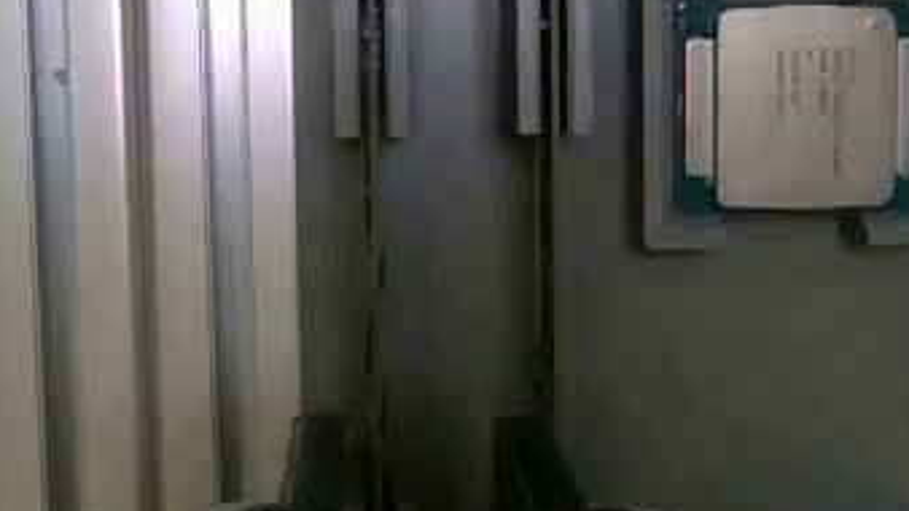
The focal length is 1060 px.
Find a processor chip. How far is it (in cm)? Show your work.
Location: (808, 73)
Edges: (806, 6), (806, 208)
Apparent size = 208 - 6 = 202 px
Physical size: about 4.2 cm
Depth = focal length * physical size / apparent size = 1060 * 4.2 / 202 = 22.0 cm
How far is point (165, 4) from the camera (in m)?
0.245
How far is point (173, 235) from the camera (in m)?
0.246
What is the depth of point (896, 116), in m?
0.219
